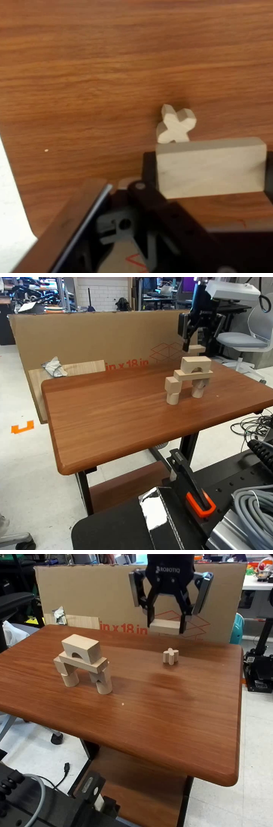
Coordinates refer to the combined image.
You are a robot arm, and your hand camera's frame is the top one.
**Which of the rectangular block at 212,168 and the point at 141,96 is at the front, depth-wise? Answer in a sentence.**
I'd say the rectangular block at 212,168.

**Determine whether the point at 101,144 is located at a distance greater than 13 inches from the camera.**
nope

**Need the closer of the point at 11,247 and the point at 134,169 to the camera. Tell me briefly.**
the point at 134,169

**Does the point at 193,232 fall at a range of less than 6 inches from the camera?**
yep

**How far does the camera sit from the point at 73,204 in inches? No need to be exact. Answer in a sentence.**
I'd say 4 inches.

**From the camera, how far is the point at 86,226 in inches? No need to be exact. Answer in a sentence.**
It's about 4 inches away.

